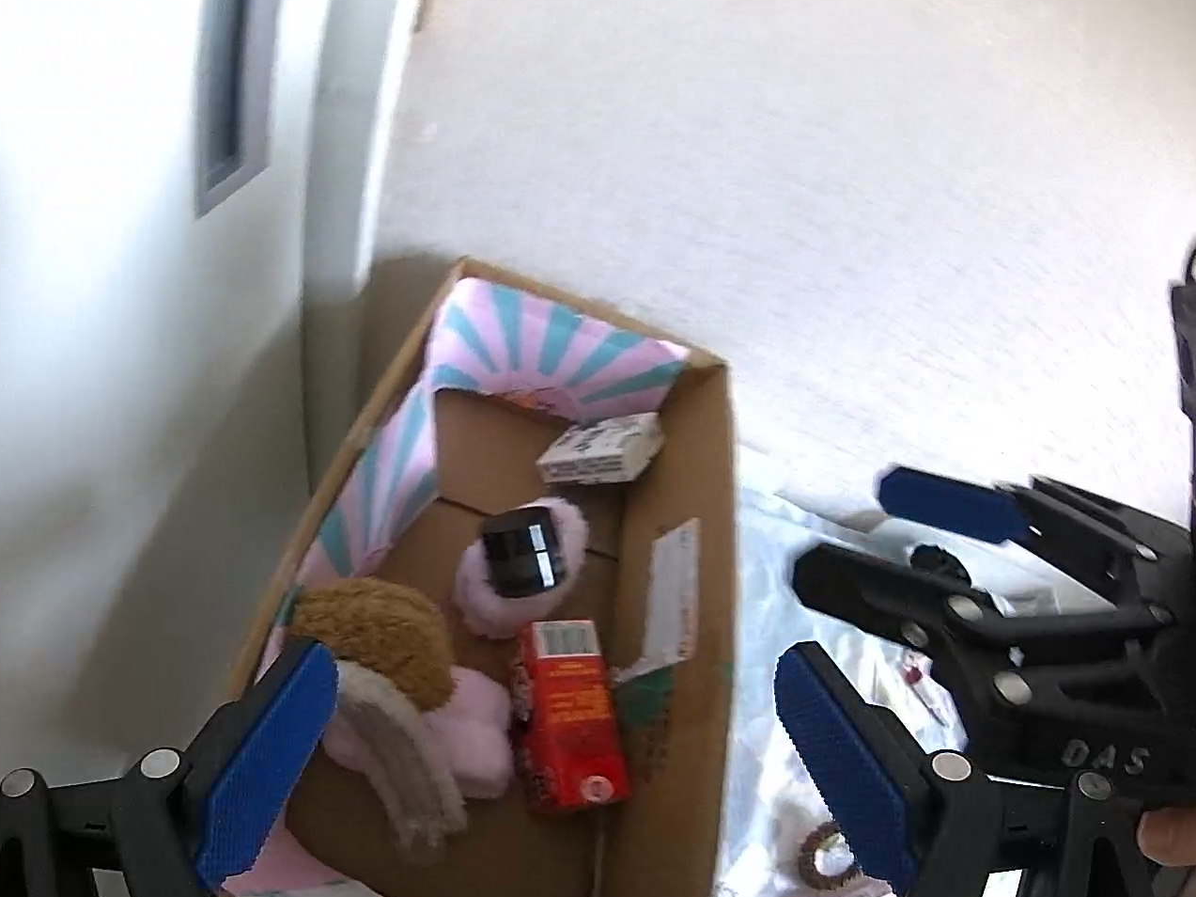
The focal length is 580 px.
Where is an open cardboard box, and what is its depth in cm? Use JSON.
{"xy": [726, 626], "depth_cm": 23.9}
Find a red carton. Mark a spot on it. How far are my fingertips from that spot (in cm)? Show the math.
Where the fingertips would meet: at (553, 654), depth: about 13.1 cm
Red carton: at (571, 726), depth: about 24.9 cm
Forward = object depth - fingertip depth = 24.9 - 13.1 = 11.8 cm
Right of the fingertips: about 0.8 cm
Down from the fingertips: about 6.6 cm
Total distance = sqrt(forward^2 + right^2 + down^2) = sqrt(11.8^2 + 0.8^2 + 6.6^2) = 13.5 cm
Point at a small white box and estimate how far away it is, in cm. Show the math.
Pixel: (601, 446)
Opposite edges: (536, 465), (663, 443)
Size in the image = sqrt((663 - 536)^2 + (465 - 443)^2) = 129 px
Actual size: about 8.0 cm
Distance from the camera = focal length * actual size / size in the image = 580 * 8.0 / 129 = 36.0 cm
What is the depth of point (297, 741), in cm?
8.7
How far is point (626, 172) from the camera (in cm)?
24.7
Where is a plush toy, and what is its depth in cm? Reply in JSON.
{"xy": [393, 640], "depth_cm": 20.9}
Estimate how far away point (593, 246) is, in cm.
28.2
